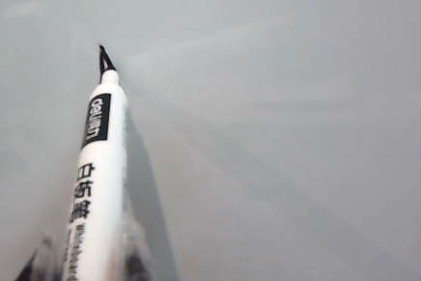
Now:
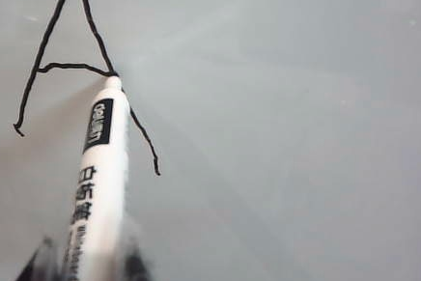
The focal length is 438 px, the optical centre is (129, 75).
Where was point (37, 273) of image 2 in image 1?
on the gripper
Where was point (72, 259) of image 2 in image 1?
on the gripper
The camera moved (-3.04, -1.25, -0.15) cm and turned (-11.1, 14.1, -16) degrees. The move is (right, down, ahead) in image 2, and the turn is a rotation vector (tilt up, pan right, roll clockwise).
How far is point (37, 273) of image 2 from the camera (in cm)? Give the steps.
Match in image 1: it moves with the camera, so can't triangulate
Estimated depth ≈ 8.4 cm
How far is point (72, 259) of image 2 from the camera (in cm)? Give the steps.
Match in image 1: it moves with the camera, so can't triangulate
Estimated depth ≈ 9.5 cm
